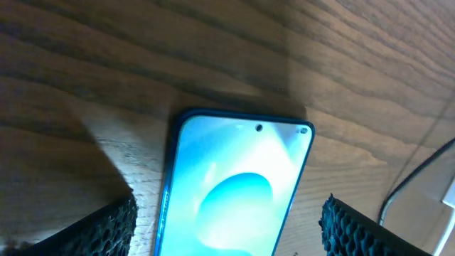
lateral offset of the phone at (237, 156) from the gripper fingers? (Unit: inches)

right: 0.2

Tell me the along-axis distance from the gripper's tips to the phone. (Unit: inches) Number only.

0.7

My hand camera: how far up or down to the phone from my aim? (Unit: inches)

up: 0.6

